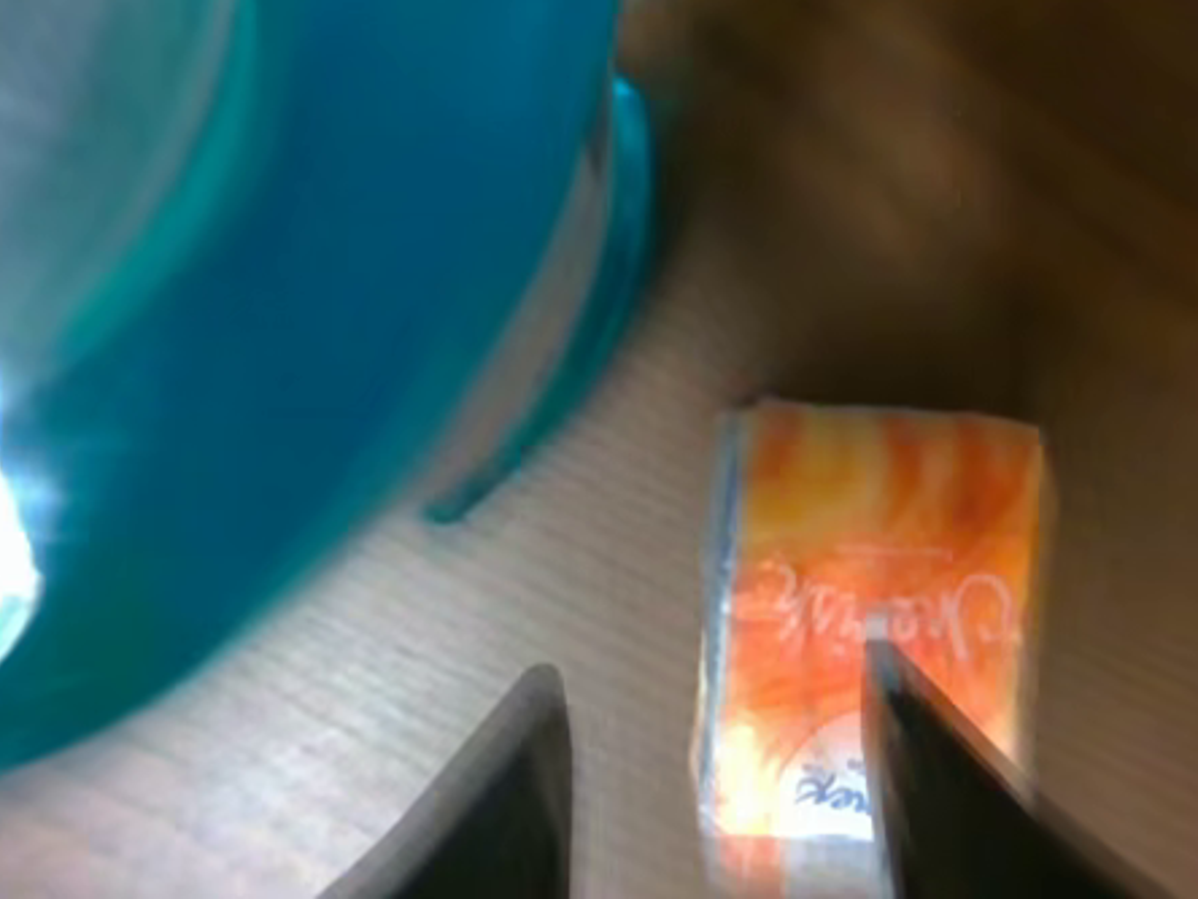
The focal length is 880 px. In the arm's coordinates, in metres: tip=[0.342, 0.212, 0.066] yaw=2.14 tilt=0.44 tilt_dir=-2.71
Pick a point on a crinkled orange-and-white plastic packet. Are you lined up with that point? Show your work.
Crinkled orange-and-white plastic packet: at (875, 530)
Spot straight below the gripper: (661, 593)
Offset right in the image ≈ 0.034 m
Offset up in the image ≈ 0.016 m
Image right, in the arm's axes = (cos(yaw), sin(yaw)) = (cos(2.14), sin(2.14)) = (-0.539, 0.842)
Image up, in the arm's axes = (-sin(yaw), cos(yaw)) = (-0.842, -0.539)
Move = offset right × image right + offset up × image up = 0.034 × (-0.539, 0.842) + 0.016 × (-0.842, -0.539) = (-0.032, 0.020) m
New position = tip + move = (0.342, 0.212) + (-0.032, 0.020) = (0.310, 0.232) m
Length of the move = √((-0.032)² + 0.020²) = 0.038 m
Lined up (within 0.02 m)? 0.038 ≥ 0.02, so no
